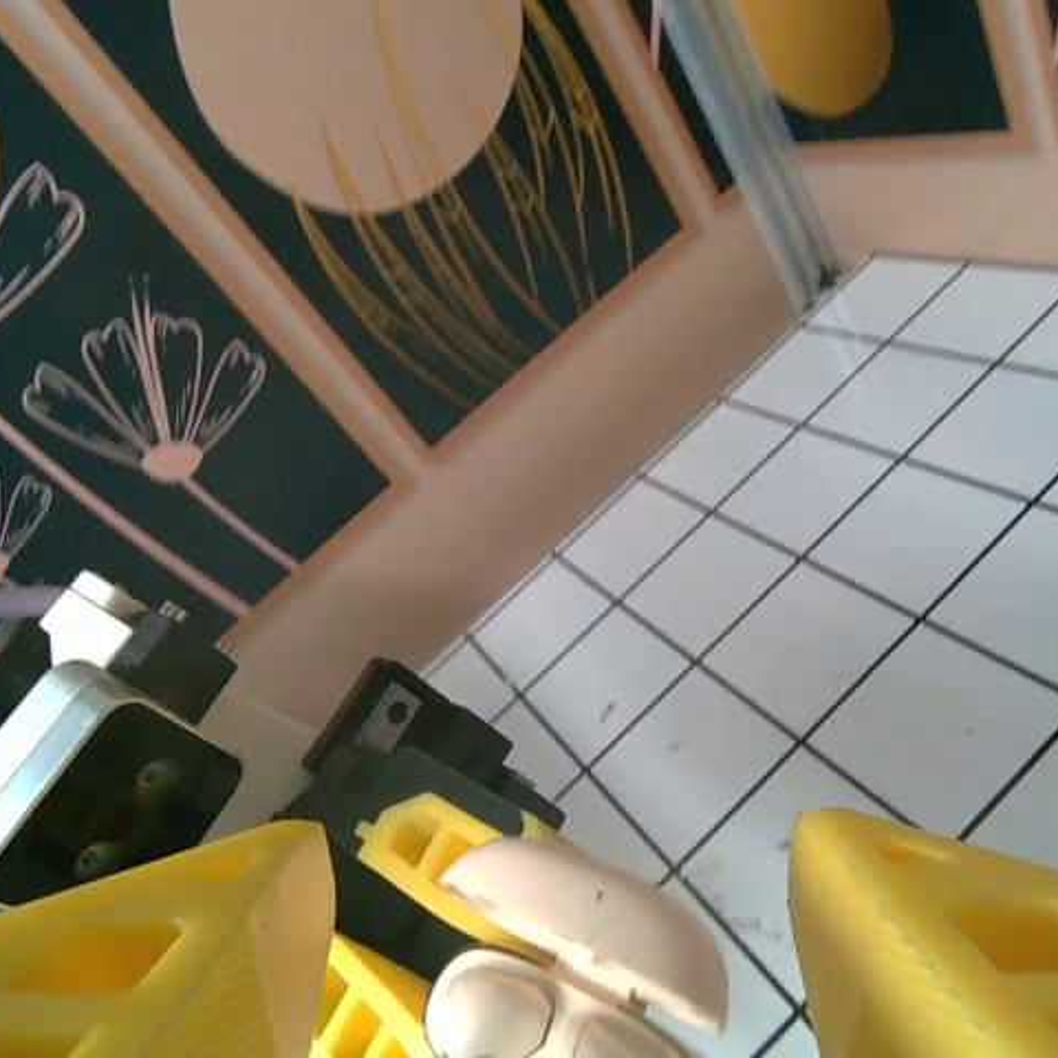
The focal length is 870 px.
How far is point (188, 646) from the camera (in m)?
0.182
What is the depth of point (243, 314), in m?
0.649
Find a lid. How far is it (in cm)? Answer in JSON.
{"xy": [618, 931], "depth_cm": 12.5}
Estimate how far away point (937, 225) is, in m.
0.705
